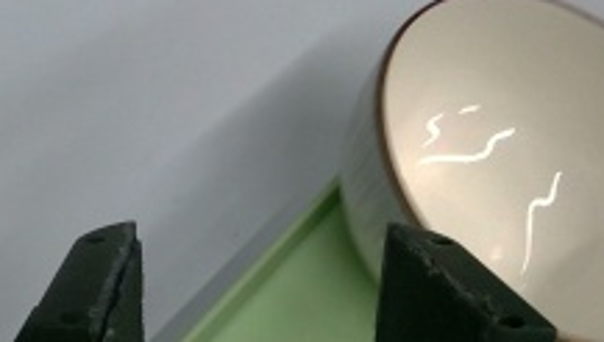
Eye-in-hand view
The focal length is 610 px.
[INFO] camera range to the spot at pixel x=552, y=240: 8.6 inches
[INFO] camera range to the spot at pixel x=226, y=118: 9.2 inches
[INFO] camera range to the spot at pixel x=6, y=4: 8.9 inches
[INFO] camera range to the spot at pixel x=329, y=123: 9.9 inches
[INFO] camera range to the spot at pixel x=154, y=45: 9.4 inches
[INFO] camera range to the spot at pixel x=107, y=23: 9.3 inches
